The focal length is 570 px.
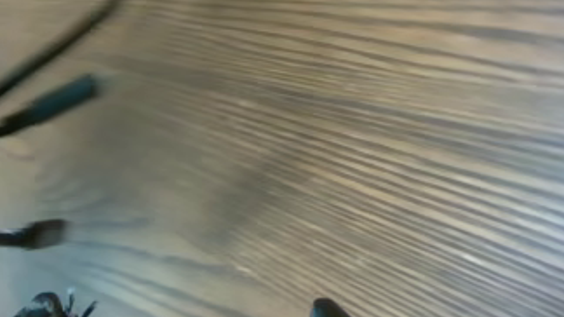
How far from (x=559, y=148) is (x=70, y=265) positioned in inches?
12.60

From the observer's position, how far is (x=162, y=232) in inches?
12.58

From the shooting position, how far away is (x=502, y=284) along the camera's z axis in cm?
19.6

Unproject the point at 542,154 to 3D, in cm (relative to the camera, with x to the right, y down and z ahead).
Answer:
(8.0, -0.2, 19.1)

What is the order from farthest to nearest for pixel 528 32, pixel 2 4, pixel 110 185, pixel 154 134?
pixel 2 4 → pixel 110 185 → pixel 154 134 → pixel 528 32

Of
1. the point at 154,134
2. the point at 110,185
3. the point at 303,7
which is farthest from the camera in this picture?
the point at 110,185

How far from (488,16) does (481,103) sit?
0.031 m

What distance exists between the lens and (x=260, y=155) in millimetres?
273

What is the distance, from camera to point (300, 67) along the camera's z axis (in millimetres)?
260

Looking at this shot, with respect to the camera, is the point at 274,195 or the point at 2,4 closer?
the point at 274,195

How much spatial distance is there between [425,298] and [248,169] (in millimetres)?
103

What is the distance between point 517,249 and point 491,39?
0.071m

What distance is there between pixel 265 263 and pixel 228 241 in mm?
26

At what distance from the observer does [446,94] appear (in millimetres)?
213

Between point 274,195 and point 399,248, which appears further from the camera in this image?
point 274,195

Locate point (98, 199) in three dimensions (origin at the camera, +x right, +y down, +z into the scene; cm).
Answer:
(-12.4, 2.8, 37.2)

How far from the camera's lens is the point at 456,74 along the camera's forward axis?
0.211m

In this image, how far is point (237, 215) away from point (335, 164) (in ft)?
0.204

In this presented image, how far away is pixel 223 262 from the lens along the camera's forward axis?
0.284 metres

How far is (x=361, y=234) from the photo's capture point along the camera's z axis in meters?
0.232

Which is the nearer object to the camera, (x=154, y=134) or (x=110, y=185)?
(x=154, y=134)

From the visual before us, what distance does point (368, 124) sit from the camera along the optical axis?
0.234 metres

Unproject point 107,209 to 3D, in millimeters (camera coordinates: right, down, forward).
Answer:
(-115, 34, 362)
